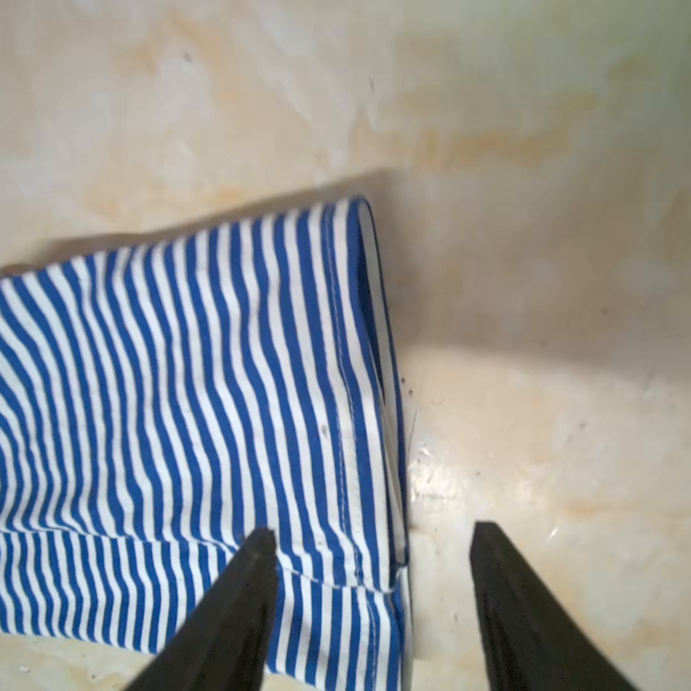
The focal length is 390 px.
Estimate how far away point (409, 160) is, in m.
0.139
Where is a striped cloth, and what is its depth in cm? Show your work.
Location: (69, 423)
Edge pixels: (102, 253), (112, 644)
Span in pixels = sqrt((112 - 102)**2 + (644 - 253)**2) = 391 px
Actual span ~ 18.5 cm
Depth = focal length * actual span / span in pixels = 390 * 18.5 / 391 = 18.5 cm
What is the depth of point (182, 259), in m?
0.147
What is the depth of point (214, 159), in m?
0.151
